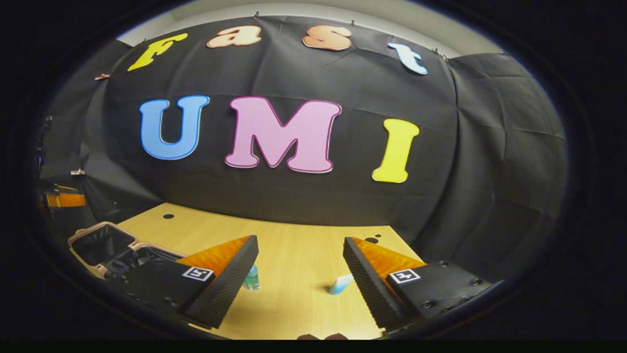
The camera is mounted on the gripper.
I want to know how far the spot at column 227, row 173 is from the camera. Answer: 586 millimetres from the camera.
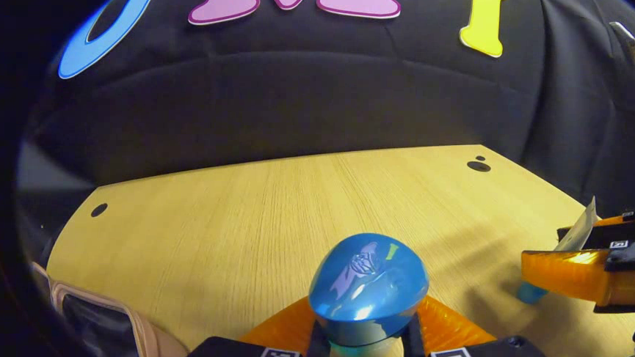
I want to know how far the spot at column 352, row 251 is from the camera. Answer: 92 millimetres from the camera.
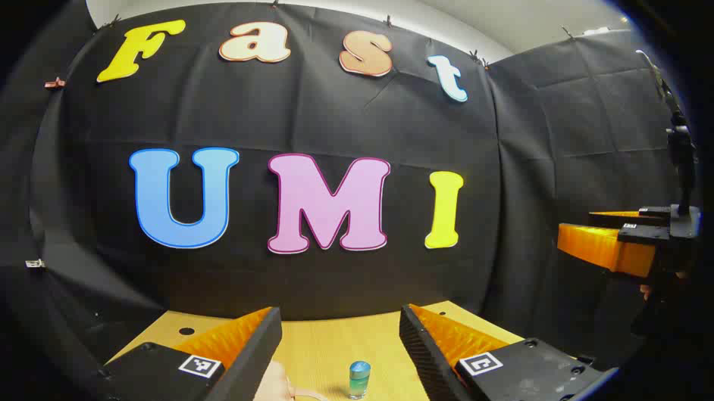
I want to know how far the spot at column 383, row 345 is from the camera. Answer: 603 millimetres from the camera.
